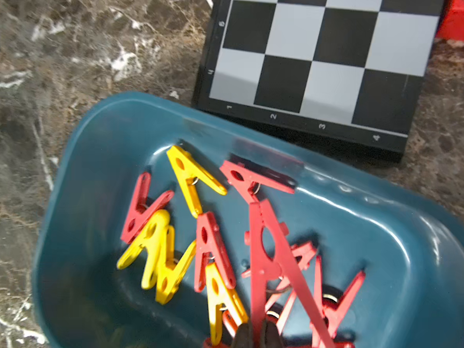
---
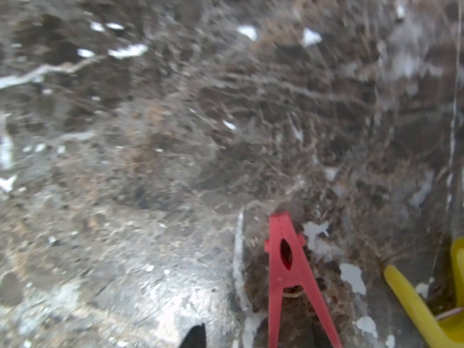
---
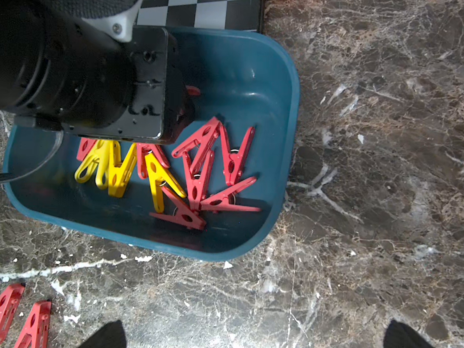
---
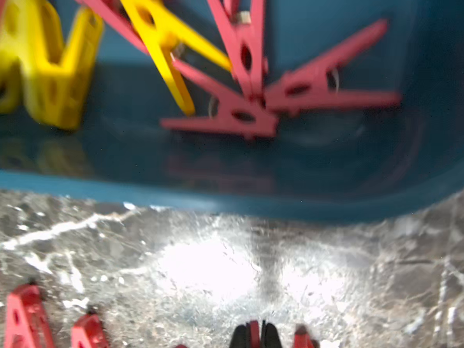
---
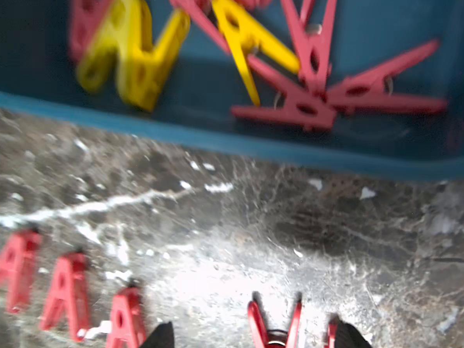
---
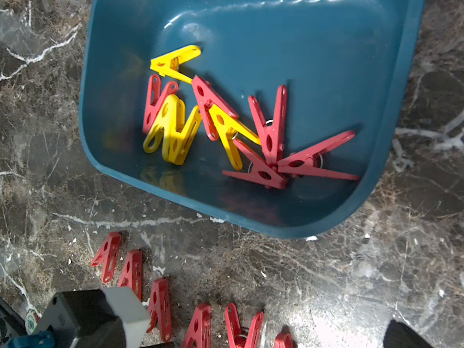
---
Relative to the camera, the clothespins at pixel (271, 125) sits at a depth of 207 mm.
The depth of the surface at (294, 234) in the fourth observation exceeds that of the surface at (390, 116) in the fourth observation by 30 mm.
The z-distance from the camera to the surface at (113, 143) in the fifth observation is 181 mm.
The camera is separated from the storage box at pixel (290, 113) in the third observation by 185 mm.
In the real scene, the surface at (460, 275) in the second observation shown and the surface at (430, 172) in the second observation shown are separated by 40 mm, point to point.
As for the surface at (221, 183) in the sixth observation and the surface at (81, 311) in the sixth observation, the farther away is the surface at (221, 183) in the sixth observation.
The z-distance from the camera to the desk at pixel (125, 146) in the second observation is 132 mm.
